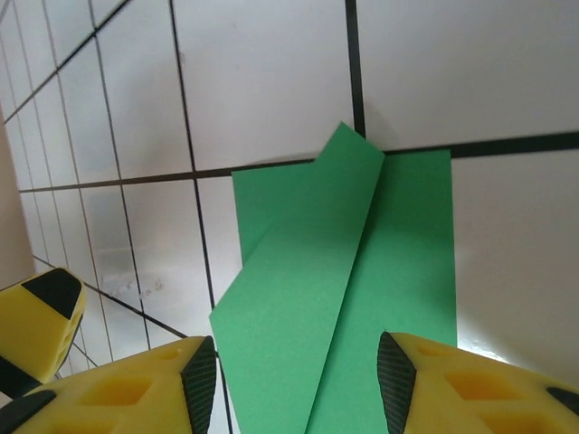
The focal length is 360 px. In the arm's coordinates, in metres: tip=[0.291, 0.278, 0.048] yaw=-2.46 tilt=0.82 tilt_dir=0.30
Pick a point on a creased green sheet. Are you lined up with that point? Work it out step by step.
Creased green sheet: pixel (401, 287)
Where the gripper would land, going straight down: (375, 308)
Error right in the image ~ 0.009 m
Error up in the image ~ 0.009 m
Image right, in the arm's axes = (cos(yaw), sin(yaw)) = (cos(-2.46), sin(-2.46)) = (-0.777, -0.630)
Image up, in the arm's axes = (-sin(yaw), cos(yaw)) = (0.630, -0.777)
Move = error right * image right + error up * image up = 0.009 * (-0.777, -0.630) + 0.009 * (0.630, -0.777) = (-0.001, -0.013) m
Goal = tip + move = (0.291, 0.278) + (-0.001, -0.013) = (0.290, 0.265) m
Length of the move = sqrt((-0.001)**2 + (-0.013)**2) = 0.013 m
Lined up (within 0.02 m)? 0.013 < 0.02, so yes
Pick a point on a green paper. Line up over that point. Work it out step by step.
Green paper: pixel (274, 318)
Where the gripper would land, going straight down: (375, 308)
Error right in the image ~ -0.039 m
Error up in the image ~ -0.013 m
Image right, in the arm's axes = (cos(yaw), sin(yaw)) = (cos(-2.46), sin(-2.46)) = (-0.777, -0.630)
Image up, in the arm's axes = (-sin(yaw), cos(yaw)) = (0.630, -0.777)
Move = error right * image right + error up * image up = -0.039 * (-0.777, -0.630) + (-0.013) * (0.630, -0.777) = (0.022, 0.035) m
Goal = tip + move = (0.291, 0.278) + (0.022, 0.035) = (0.313, 0.313) m
Length of the move = sqrt(0.022**2 + 0.035**2) = 0.041 m
Already lined up (within 0.02 m)? 0.041 >= 0.02, so no
